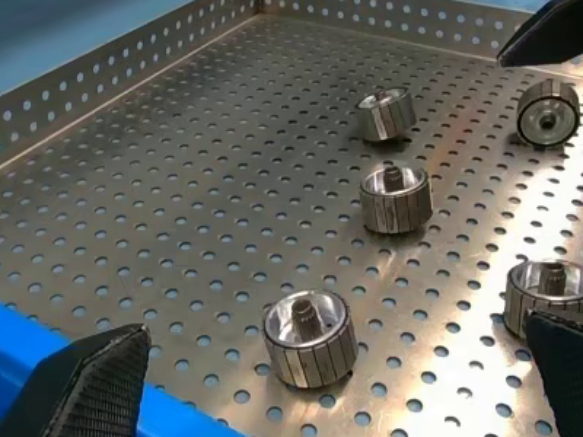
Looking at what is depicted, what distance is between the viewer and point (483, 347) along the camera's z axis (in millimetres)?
251

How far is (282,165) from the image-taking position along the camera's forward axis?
360 mm

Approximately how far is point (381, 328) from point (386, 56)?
290mm

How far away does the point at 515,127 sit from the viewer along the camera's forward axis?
15.64 inches

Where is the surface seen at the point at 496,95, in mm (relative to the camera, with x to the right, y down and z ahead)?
(151, -91, 432)

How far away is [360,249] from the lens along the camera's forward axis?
0.30 meters

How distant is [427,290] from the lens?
0.915ft

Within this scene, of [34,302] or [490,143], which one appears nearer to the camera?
[34,302]

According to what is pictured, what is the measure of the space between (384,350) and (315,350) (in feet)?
0.14

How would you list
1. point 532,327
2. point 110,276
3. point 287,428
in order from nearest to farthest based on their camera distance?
point 532,327 < point 287,428 < point 110,276

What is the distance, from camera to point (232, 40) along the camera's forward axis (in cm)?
49.8

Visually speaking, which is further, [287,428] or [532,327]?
[287,428]

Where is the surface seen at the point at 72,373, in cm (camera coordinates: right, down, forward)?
(-3.1, 2.2, 7.8)

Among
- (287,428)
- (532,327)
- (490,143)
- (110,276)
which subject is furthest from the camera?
(490,143)

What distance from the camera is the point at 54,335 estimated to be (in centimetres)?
16.8

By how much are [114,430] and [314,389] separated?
161 mm

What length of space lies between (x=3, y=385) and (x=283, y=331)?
0.11 metres

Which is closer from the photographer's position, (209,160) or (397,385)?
(397,385)

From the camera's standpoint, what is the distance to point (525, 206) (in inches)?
12.99

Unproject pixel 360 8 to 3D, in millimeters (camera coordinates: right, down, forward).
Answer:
(61, -186, 520)

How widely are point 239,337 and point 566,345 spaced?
0.18m

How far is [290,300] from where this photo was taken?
0.814ft

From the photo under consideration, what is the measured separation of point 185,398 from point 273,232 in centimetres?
11.0
